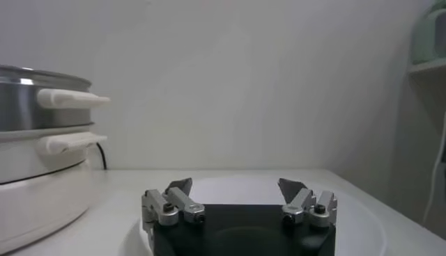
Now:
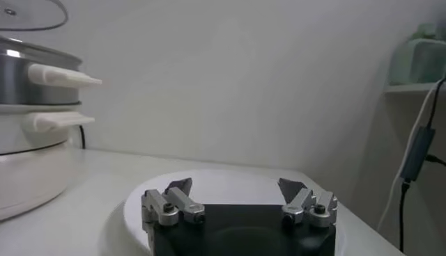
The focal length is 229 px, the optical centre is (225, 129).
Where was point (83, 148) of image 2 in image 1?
[105, 169]
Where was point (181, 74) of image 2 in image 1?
[190, 84]
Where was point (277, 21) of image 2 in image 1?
[279, 18]
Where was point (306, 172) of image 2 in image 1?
[332, 170]
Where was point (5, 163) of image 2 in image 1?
[24, 188]
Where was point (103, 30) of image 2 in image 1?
[111, 53]
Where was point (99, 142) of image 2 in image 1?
[119, 162]
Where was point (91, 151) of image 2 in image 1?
[112, 171]
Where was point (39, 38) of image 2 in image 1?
[55, 69]
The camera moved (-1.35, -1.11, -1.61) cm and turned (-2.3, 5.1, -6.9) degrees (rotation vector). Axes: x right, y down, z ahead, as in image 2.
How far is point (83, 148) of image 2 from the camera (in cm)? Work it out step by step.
In image 1: (105, 169)
Lens distortion: small
With the camera's turn undone = (105, 169) rotated by (2.3, -5.1, 6.9) degrees = (75, 145)
Shift in x = 75 - 83 = -8 px, too small to triangulate
Depth: about 68.1 cm
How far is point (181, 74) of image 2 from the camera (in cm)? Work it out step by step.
In image 1: (190, 84)
Lens distortion: small
With the camera's turn undone = (190, 84) rotated by (2.3, -5.1, 6.9) degrees = (175, 68)
Shift in x = 175 - 181 = -6 px, too small to triangulate
Depth: about 65.3 cm
